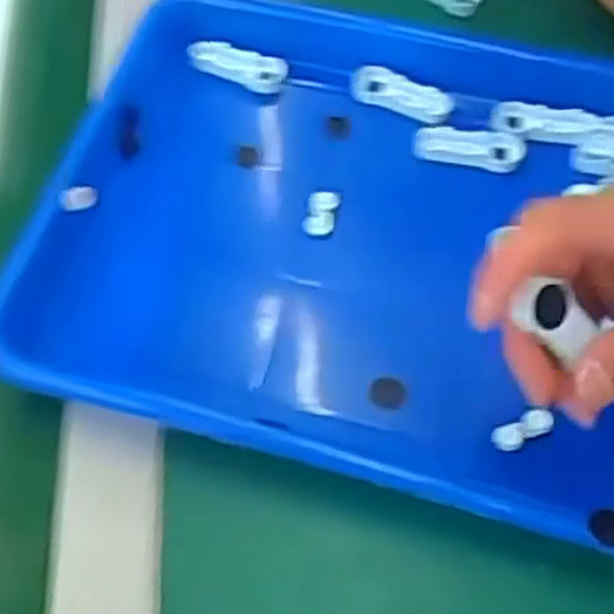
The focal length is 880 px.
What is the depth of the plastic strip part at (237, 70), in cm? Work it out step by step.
Edge pixels: (187, 50), (285, 80)
True size ≈ 5.6 cm
Size in pixels = sqrt((285 - 187)^2 + (80 - 50)^2) = 102 px
Distance = focal length * true size / size in pixels = 880 * 5.6 / 102 = 48.3 cm
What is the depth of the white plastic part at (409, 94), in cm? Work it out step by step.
Edge pixels: (351, 78), (451, 111)
True size ≈ 5.6 cm
Size in pixels = sqrt((451 - 351)^2 + (111 - 78)^2) = 105 px
Distance = focal length * true size / size in pixels = 880 * 5.6 / 105 = 46.9 cm
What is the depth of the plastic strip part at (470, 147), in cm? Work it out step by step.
Edge pixels: (414, 137), (524, 157)
True size ≈ 5.7 cm
Size in pixels = sqrt((524 - 414)^2 + (157 - 137)^2) = 112 px
Distance = focal length * true size / size in pixels = 880 * 5.7 / 112 = 44.8 cm
